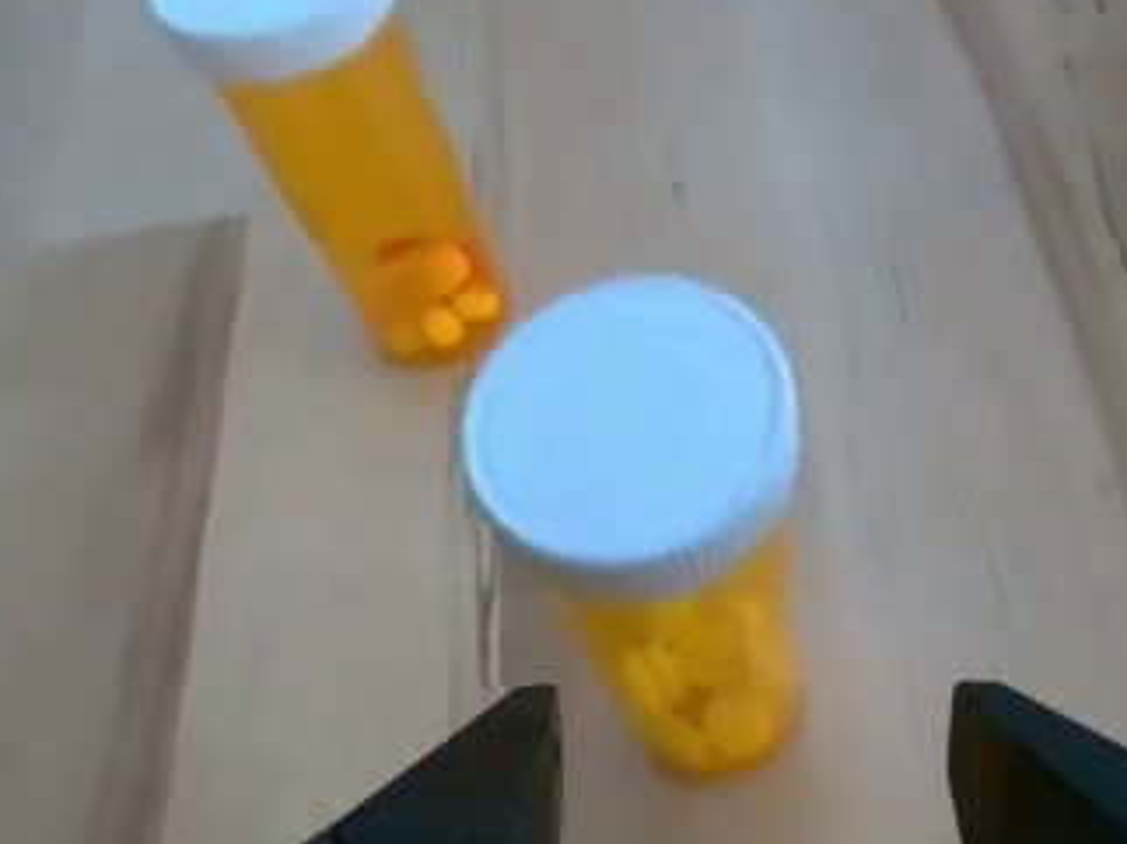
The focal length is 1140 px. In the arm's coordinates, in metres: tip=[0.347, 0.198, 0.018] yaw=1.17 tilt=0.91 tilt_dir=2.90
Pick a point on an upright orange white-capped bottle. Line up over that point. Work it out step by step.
Upright orange white-capped bottle: pixel (645, 516)
Going straight down, the gripper lands at: (773, 725)
Gap right in the picture ≈ -0.006 m
Gap up in the picture ≈ 0.003 m
Picture right, in the arm's axes = (cos(yaw), sin(yaw)) = (cos(1.17), sin(1.17)) = (0.390, 0.921)
Picture up, in the arm's axes = (-sin(yaw), cos(yaw)) = (-0.921, 0.390)
Move = gap right × picture right + gap up × picture up = -0.006 × (0.390, 0.921) + 0.003 × (-0.921, 0.390) = (-0.005, -0.004) m
New position = tip + move = (0.347, 0.198) + (-0.005, -0.004) = (0.342, 0.194) m
Distance to move = √((-0.005)² + (-0.004)²) = 0.006 m
Already lined up (within 0.02 m)? 0.006 < 0.02, so yes
